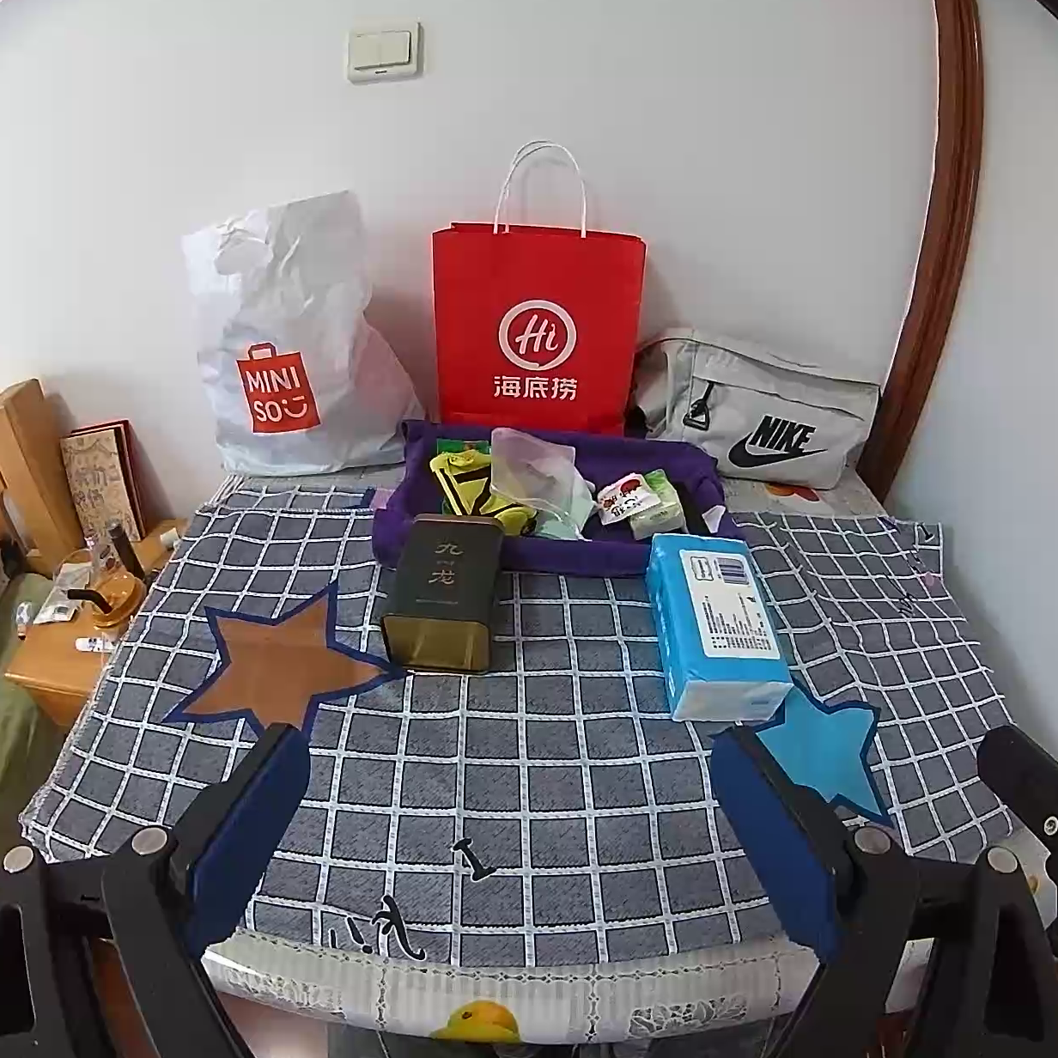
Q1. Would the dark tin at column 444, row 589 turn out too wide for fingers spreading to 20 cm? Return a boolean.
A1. False

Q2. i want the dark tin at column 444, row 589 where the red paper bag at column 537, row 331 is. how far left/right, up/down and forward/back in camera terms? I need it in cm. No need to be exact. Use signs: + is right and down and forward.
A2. [8, -28, 15]

